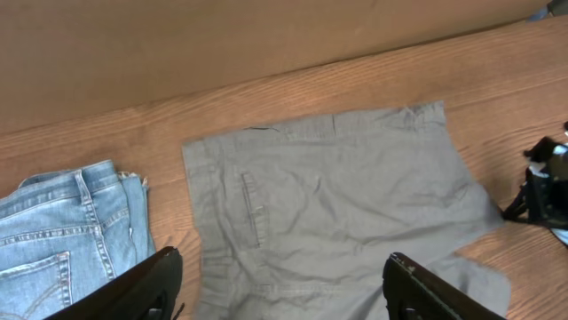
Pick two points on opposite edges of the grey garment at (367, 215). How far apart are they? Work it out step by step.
True size ~ 55.1 cm
Opposite edges: (198, 228), (494, 206)
Size in pixels = sqrt((494 - 198)**2 + (228 - 206)**2) = 297 px
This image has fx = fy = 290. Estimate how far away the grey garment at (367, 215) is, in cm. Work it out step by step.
Distance from the camera = focal length * true size / size in pixels = 290 * 55.1 / 297 = 53.8 cm
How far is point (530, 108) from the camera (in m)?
0.637
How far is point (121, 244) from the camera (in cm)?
42.4
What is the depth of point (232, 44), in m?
0.457
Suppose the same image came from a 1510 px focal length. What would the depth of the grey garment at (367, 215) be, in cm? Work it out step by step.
Distance from the camera = focal length * true size / size in pixels = 1510 * 55.1 / 297 = 280.1 cm
